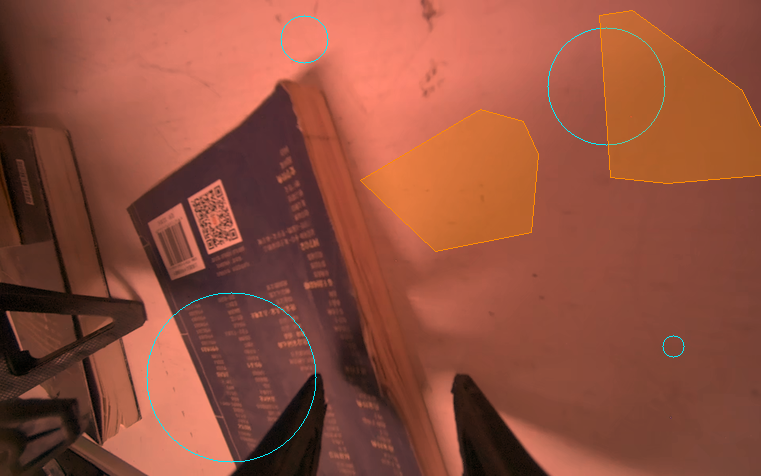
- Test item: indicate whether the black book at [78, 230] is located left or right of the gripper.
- Left
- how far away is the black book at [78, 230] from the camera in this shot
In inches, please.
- 6.6 inches
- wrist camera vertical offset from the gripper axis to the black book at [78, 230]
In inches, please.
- 0.6 inches up
